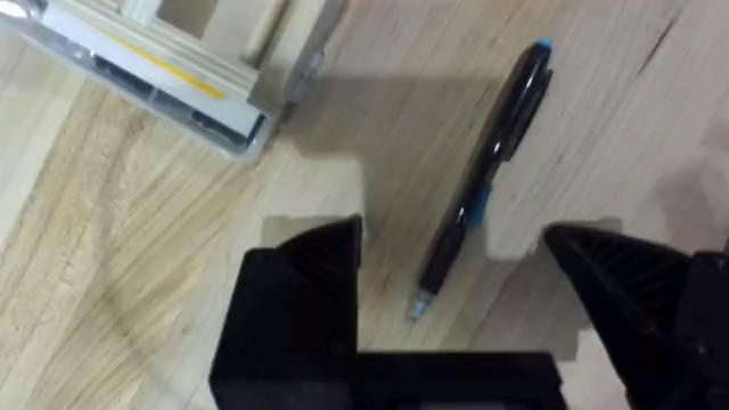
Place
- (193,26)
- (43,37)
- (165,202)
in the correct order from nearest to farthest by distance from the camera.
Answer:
(193,26) → (43,37) → (165,202)

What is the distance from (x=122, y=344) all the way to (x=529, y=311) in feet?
0.67

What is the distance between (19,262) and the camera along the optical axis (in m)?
0.20

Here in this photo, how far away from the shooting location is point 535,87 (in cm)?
19.4

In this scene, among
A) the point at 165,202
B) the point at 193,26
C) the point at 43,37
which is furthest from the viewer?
the point at 165,202

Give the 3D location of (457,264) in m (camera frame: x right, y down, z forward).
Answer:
(0.048, 0.028, 0.207)

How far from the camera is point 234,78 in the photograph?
121 mm

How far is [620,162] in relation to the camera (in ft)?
0.67

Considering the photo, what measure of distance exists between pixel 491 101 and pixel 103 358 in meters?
0.23

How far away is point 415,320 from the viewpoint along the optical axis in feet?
0.69

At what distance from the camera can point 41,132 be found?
19.7cm

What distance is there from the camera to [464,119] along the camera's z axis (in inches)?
7.92

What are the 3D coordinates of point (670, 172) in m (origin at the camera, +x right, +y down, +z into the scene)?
(0.153, -0.018, 0.206)

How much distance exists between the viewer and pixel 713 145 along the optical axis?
205mm

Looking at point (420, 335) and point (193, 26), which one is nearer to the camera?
point (193, 26)

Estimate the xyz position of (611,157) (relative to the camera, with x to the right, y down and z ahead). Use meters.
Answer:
(0.123, -0.025, 0.204)

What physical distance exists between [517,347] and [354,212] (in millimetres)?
108

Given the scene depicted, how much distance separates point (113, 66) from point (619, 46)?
0.23 m

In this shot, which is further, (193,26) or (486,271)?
(486,271)

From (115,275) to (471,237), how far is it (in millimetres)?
176

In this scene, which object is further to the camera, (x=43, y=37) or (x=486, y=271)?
(x=486, y=271)

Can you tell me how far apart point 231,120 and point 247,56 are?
27 millimetres

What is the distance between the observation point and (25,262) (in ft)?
0.66
